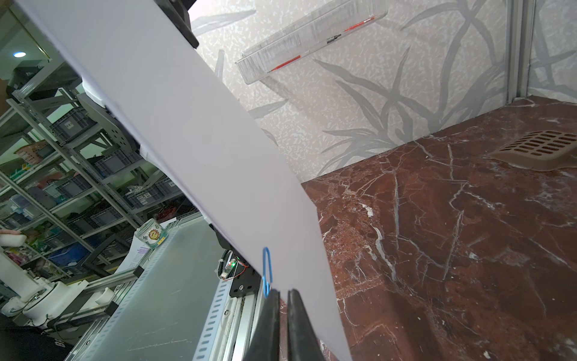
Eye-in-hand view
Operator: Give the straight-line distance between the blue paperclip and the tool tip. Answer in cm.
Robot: 3.6 centimeters
